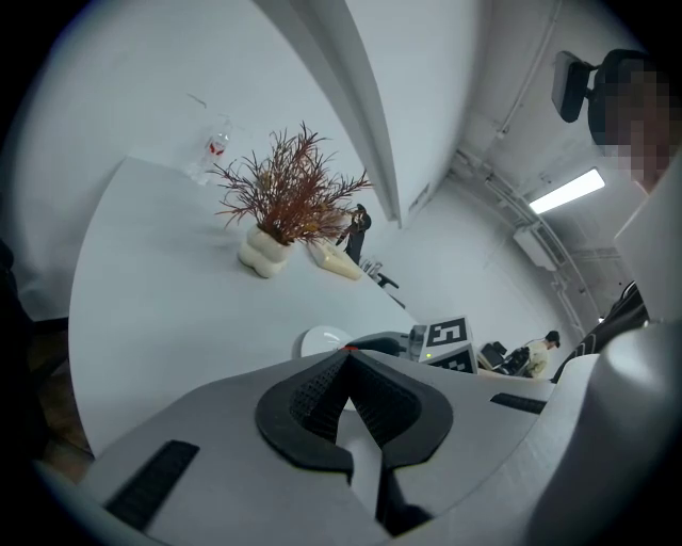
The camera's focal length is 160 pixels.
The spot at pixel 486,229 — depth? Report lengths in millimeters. The camera is 2552 millimeters from the spot at pixel 486,229.
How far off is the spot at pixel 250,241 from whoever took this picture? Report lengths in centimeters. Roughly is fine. I'd estimate 27 centimeters.
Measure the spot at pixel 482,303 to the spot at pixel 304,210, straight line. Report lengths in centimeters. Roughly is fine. That's roughly 378 centimeters.
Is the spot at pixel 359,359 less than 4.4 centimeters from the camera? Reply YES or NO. NO
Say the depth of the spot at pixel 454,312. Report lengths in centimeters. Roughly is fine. About 285 centimeters from the camera.
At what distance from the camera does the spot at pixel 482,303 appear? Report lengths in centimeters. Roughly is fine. 263 centimeters.
